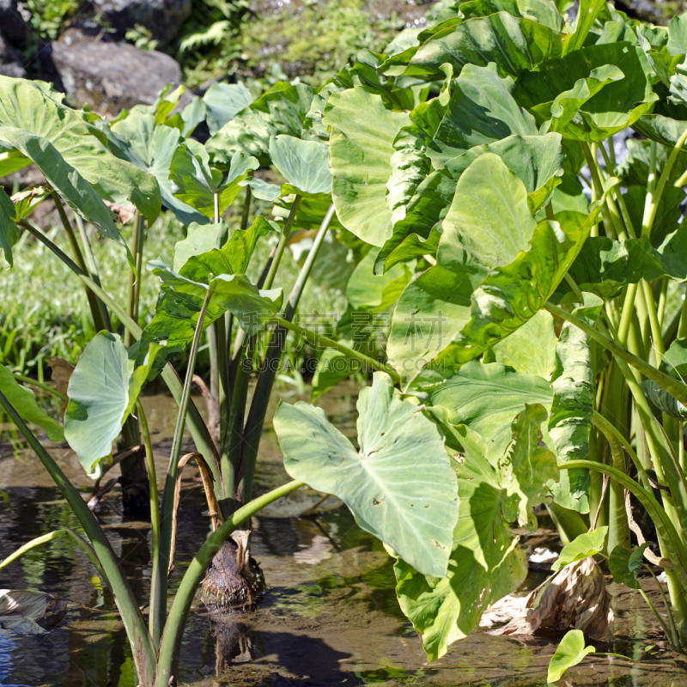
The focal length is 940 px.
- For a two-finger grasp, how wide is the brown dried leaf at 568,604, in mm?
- 166 millimetres
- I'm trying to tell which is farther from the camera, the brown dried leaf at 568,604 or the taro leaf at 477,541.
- The brown dried leaf
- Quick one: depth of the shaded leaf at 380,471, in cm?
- 170.3 centimetres
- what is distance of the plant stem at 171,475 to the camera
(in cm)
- 185.0 centimetres
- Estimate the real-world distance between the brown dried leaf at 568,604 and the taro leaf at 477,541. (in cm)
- 44.8 centimetres
